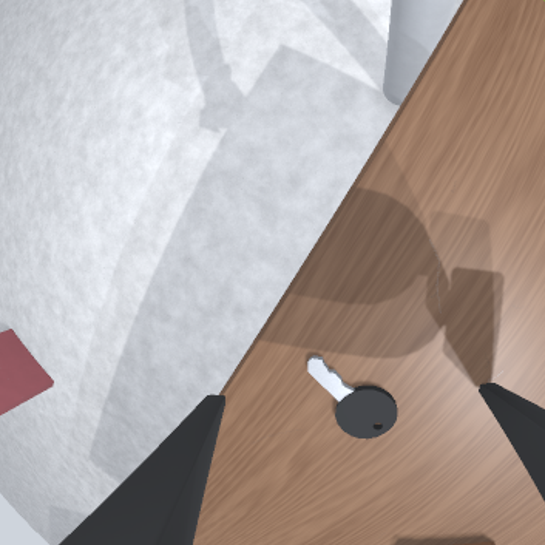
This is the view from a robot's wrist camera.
How much space is there between your fingertips and the key at x=355, y=403 in inches?
0.5
The spot at pixel x=454, y=207: lateral and vertical shift needed to align the TCP in inches?
right 1.3, up 2.7
How far away along the pointing direction is the spot at pixel x=491, y=172 from the gripper fingertips in inches?
0.3
